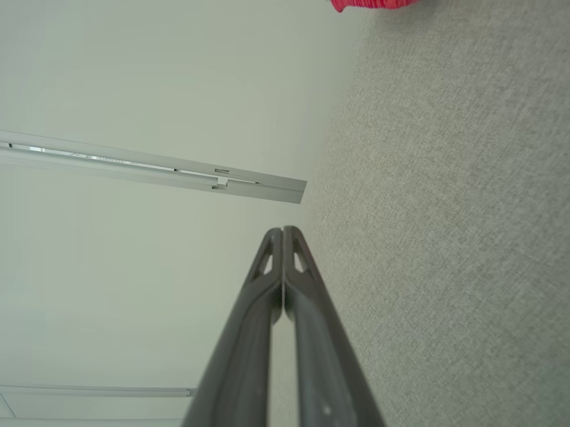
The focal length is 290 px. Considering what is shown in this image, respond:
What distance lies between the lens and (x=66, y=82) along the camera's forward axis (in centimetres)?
54.6

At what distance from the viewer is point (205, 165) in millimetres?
717

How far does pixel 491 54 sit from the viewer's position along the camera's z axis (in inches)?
6.11

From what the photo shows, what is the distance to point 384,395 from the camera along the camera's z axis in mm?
197

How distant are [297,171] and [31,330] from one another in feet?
3.07

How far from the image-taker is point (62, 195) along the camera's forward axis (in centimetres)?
64.3

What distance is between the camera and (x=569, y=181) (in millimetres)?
115

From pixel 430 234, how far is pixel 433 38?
0.14 meters

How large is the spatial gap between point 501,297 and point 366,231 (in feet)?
0.38

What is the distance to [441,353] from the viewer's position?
0.526 ft

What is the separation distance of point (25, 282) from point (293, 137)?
81.5 cm

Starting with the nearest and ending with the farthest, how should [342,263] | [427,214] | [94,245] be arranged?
1. [427,214]
2. [342,263]
3. [94,245]

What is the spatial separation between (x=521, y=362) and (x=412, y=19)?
9.41 inches

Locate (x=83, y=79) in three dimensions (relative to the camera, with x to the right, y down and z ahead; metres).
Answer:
(-0.393, -0.262, 0.548)

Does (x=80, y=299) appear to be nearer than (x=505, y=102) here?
No

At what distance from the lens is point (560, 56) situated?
0.403 ft

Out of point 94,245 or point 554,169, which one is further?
point 94,245

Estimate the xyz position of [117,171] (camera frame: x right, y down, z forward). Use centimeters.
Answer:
(-37.3, -9.3, 63.9)

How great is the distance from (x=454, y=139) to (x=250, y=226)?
2.245ft

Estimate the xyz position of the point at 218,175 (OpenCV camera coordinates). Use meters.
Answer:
(-0.165, -0.095, 0.730)

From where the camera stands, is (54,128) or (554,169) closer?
(554,169)

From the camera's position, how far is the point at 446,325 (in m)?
0.16

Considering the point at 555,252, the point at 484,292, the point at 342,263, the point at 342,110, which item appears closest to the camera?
the point at 555,252
